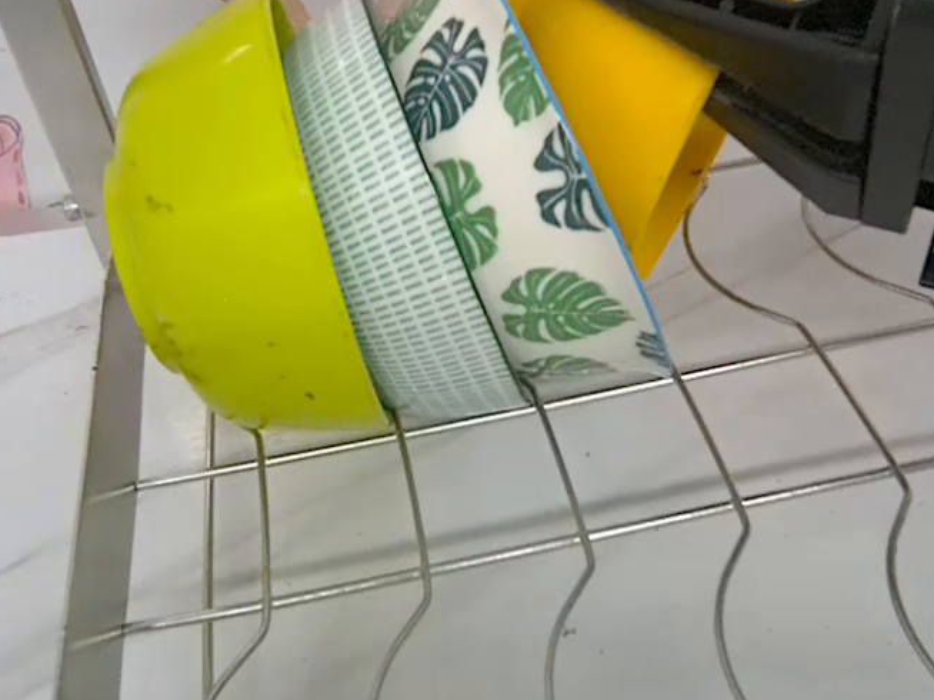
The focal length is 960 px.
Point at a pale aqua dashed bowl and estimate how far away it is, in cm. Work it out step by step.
Pixel: (393, 203)
Endpoints: (327, 240), (438, 194)
Apparent size = √((438 − 327)² + (240 − 194)²) = 120 px
True size ≈ 2.7 cm
Depth = focal length × true size ÷ apparent size = 960 × 2.7 ÷ 120 = 21.6 cm
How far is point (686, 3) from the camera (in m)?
0.189
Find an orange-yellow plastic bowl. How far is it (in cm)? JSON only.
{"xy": [600, 86], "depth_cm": 21.8}
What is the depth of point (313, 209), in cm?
20.2
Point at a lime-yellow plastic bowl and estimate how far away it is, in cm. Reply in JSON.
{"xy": [229, 236], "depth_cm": 20.8}
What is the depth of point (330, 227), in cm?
21.2
